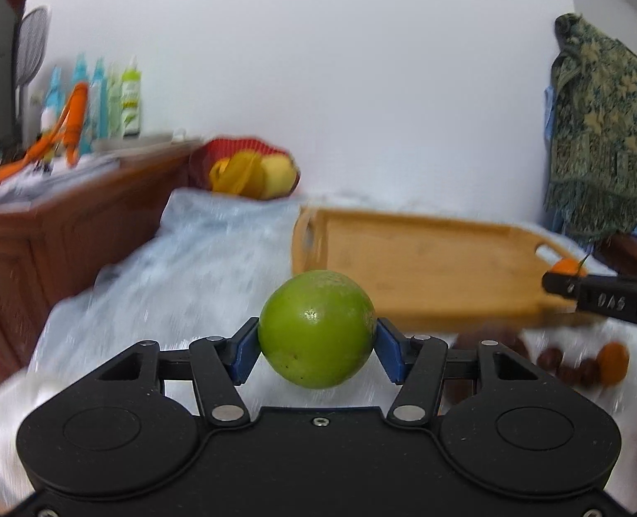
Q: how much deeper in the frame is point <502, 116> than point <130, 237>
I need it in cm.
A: ~25.2 centimetres
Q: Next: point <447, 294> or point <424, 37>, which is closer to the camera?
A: point <447, 294>
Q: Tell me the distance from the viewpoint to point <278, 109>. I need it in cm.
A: ~66.4 centimetres
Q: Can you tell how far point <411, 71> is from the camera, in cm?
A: ~61.4 centimetres
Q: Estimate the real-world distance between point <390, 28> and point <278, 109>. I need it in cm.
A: ~34.1 centimetres
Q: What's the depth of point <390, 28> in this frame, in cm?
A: ~56.8 centimetres
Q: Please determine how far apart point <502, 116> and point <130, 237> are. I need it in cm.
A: ~87.0 centimetres
